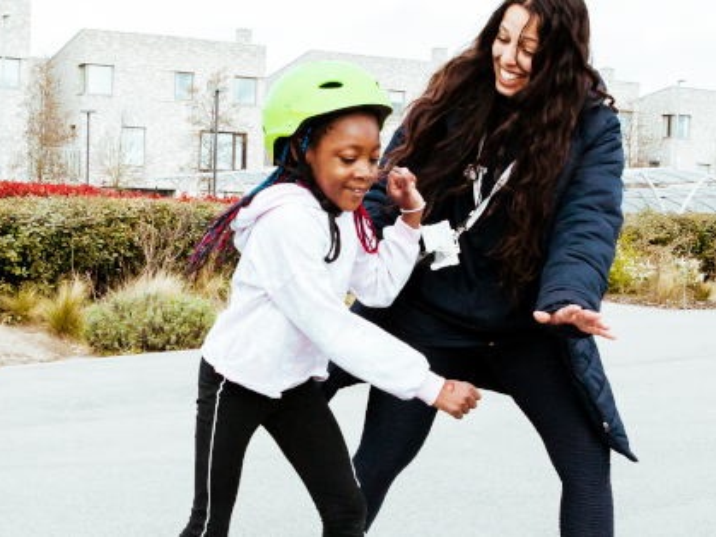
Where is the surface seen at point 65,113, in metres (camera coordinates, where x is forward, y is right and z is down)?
(40.82, -12.05, -6.38)

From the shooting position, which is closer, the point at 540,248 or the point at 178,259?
the point at 540,248

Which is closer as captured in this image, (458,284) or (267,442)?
(458,284)

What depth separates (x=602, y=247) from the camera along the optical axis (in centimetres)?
227

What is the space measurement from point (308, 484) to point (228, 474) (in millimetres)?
190

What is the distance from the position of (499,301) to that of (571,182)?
0.33m

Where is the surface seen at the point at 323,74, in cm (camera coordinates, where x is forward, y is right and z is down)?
(219, -8, -42)

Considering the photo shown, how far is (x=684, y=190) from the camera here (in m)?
30.2

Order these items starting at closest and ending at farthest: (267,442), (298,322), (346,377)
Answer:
(298,322) < (346,377) < (267,442)

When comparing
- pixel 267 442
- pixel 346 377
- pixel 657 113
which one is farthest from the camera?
pixel 657 113

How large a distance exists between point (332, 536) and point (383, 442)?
302 millimetres

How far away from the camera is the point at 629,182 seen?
30.6 metres

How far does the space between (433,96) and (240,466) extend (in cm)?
105

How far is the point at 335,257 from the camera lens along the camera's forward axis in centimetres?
224

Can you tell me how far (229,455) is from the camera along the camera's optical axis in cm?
231

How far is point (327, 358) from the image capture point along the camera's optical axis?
237cm

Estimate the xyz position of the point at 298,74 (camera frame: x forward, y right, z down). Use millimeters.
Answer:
(2248, -135, -436)

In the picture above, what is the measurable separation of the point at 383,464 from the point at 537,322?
1.85ft

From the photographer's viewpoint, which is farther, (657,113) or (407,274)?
(657,113)

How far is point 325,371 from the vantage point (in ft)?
7.73

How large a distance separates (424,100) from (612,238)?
613 mm

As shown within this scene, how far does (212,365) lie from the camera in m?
2.27

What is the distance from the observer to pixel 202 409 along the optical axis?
7.59 ft
